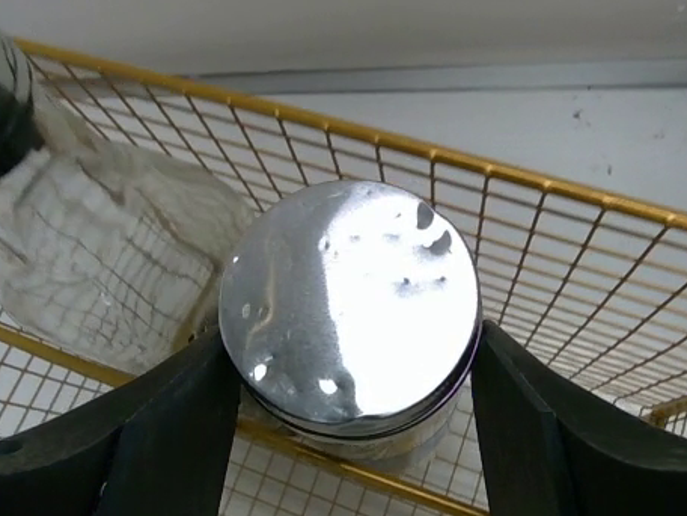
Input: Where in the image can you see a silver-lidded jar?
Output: (x=348, y=304)
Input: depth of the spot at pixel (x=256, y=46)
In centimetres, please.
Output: 43.8
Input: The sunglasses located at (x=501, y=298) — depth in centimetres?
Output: Not visible
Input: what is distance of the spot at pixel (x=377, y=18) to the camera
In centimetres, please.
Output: 40.4
